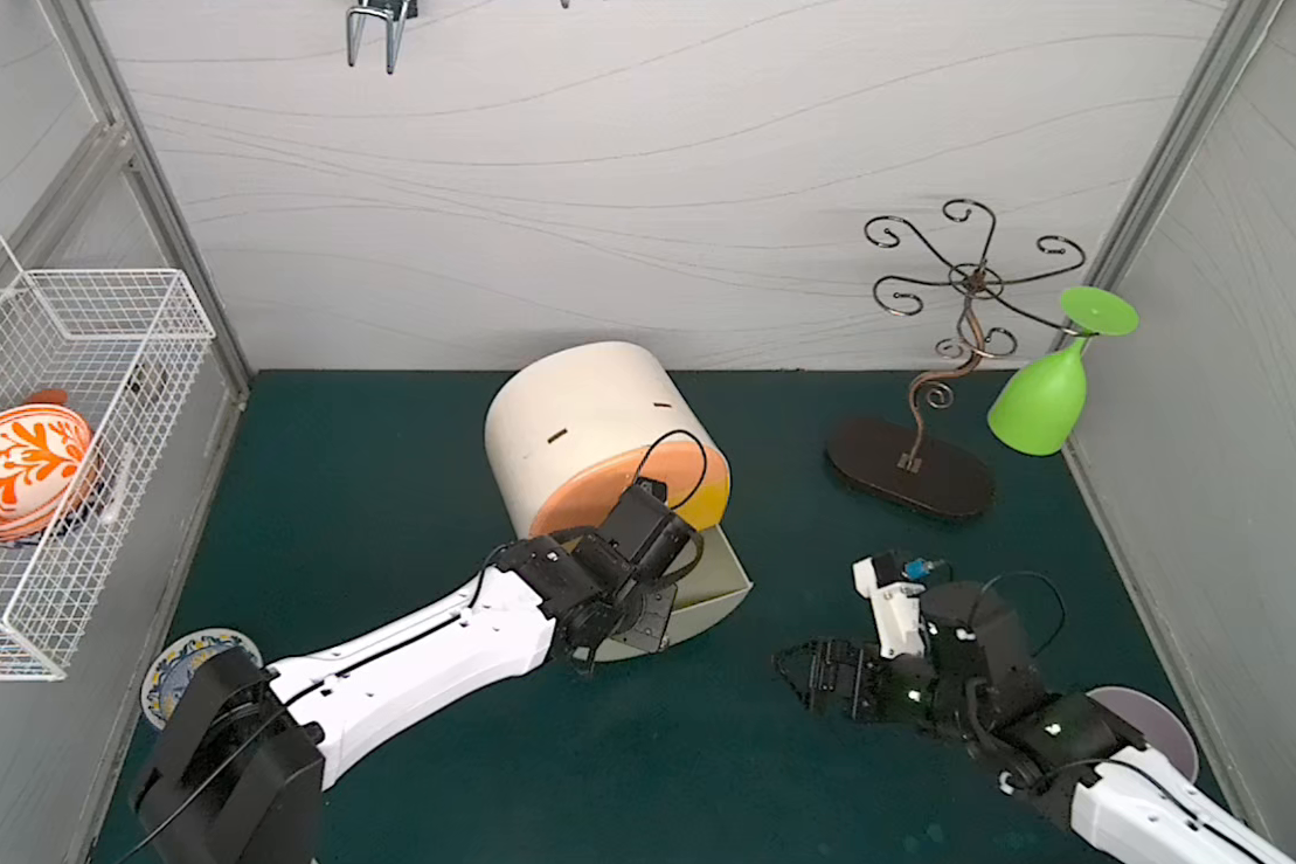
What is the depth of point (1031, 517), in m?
1.094
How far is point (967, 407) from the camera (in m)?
0.966
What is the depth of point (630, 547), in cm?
64.7
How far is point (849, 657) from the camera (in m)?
0.725
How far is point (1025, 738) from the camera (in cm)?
58.8
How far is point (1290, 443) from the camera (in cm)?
84.0
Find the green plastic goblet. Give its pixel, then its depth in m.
(1032, 413), 0.894 m
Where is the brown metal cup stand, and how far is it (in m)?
(914, 469), 1.114 m
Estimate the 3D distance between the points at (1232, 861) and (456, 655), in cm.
46.7
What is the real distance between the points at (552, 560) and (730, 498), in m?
0.375
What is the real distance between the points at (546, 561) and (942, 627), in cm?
30.4
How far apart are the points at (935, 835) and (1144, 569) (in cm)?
49.1
